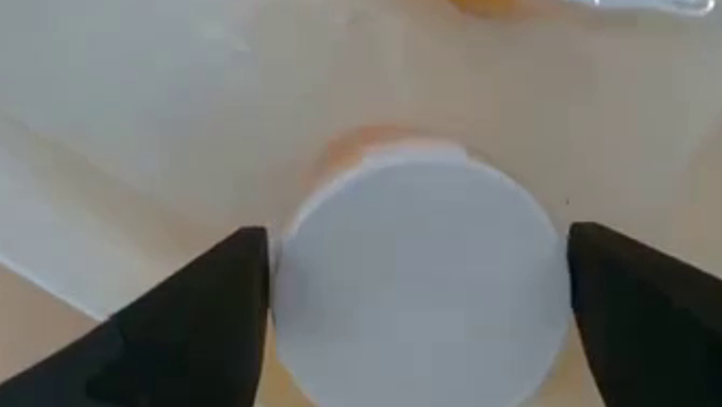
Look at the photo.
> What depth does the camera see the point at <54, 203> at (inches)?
6.7
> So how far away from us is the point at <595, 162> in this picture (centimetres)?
17.5
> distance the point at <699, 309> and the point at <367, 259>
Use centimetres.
4.5
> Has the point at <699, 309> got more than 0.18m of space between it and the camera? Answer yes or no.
No
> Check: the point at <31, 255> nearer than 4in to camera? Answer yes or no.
No
